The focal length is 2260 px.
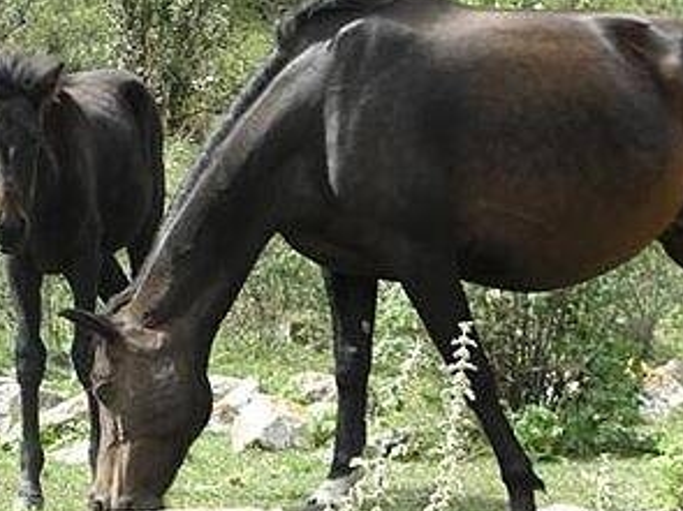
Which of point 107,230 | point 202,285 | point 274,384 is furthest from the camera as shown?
point 274,384

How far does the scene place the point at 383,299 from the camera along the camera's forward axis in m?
13.4

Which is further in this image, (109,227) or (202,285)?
(109,227)

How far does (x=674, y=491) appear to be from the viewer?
10.8 m

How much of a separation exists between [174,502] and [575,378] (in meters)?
3.16

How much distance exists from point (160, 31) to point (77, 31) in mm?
1009

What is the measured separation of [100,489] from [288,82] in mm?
2054

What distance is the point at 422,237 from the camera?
10235mm

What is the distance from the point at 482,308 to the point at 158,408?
413 cm

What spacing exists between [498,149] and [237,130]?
47.4 inches

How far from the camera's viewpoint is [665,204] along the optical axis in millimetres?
10772

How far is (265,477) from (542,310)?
2276mm

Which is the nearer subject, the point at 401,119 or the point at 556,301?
the point at 401,119

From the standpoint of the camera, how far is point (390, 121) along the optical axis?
33.4 ft

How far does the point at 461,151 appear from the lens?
407 inches

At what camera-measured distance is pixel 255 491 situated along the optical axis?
38.6 ft

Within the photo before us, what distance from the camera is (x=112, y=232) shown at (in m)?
12.7

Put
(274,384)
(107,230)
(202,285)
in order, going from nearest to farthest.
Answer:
(202,285), (107,230), (274,384)

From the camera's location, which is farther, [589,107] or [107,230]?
[107,230]

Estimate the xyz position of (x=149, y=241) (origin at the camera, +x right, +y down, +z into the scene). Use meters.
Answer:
(-1.14, -0.08, 13.41)

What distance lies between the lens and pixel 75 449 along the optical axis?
13.0 metres

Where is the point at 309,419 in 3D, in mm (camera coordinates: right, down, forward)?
(-195, 989, 13562)

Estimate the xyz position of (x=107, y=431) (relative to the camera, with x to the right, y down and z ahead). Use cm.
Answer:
(-102, 77, 986)
